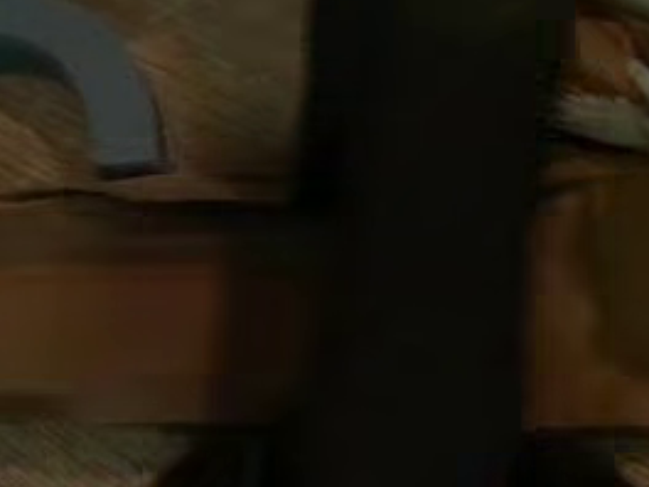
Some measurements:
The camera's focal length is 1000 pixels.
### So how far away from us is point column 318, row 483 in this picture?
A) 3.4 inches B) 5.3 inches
A) 3.4 inches

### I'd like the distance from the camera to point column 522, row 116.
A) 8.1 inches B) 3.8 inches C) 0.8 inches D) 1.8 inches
B) 3.8 inches

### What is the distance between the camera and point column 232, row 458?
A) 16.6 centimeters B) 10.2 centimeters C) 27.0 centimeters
B) 10.2 centimeters

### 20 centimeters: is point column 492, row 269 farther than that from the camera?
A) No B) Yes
A) No

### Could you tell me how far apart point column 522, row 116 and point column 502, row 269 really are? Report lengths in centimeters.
1.5 centimeters

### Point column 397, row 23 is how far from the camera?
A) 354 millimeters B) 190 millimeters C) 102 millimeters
C) 102 millimeters

